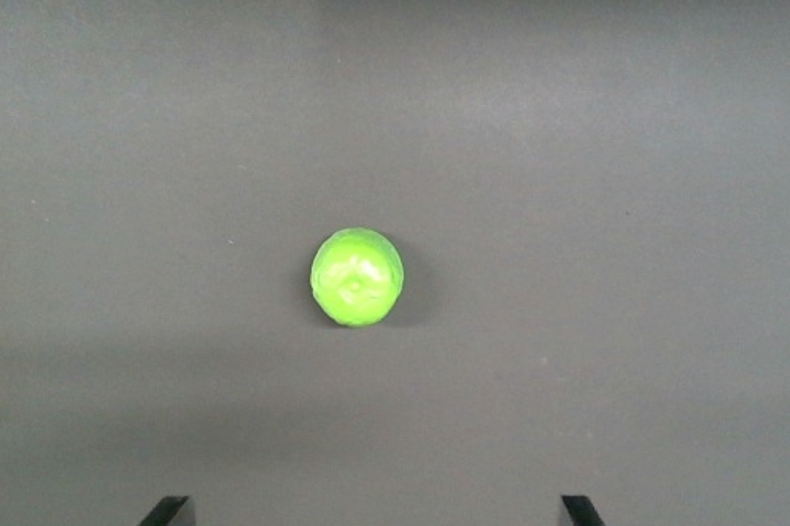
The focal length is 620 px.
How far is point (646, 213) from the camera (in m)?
0.54
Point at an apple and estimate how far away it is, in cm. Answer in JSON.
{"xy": [358, 278], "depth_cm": 45.2}
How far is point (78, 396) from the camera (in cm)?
54.3
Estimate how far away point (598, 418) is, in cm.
56.9
